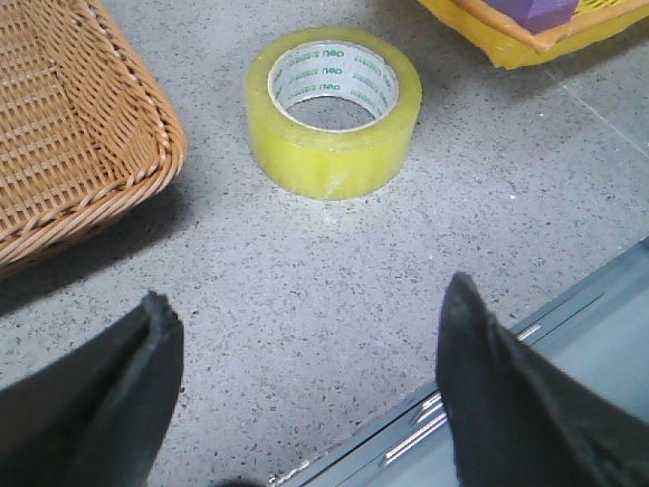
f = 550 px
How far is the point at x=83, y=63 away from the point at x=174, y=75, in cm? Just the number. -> 7.3
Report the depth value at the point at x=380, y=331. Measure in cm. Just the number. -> 30.6
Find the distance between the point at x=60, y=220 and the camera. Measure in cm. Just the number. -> 25.4
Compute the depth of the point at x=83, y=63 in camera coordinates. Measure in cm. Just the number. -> 34.3
